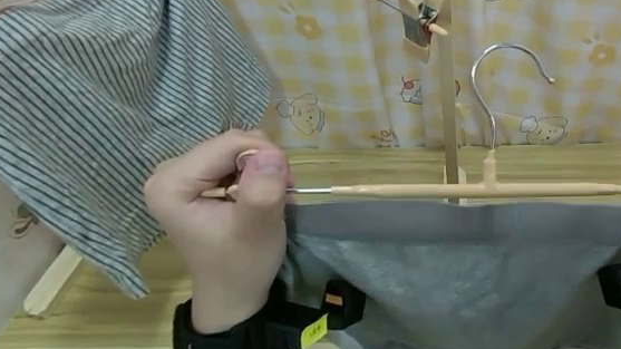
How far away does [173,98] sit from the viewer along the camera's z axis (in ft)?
1.771

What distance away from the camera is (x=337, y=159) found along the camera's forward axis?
2.415 ft

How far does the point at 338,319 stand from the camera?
0.347 m

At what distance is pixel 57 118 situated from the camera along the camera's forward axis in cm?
43.8

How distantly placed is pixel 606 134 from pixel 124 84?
21.97 inches

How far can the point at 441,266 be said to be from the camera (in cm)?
32.1

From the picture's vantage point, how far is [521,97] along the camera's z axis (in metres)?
0.631

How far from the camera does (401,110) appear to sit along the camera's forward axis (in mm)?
692

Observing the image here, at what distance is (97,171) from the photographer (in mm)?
480

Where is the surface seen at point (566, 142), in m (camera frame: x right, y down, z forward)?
(0.342, -0.043, 0.654)

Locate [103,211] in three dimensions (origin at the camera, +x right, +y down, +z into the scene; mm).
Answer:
(-152, 28, 470)

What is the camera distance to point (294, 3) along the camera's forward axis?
1.922ft

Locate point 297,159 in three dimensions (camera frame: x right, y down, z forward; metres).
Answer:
(-0.016, -0.023, 0.734)
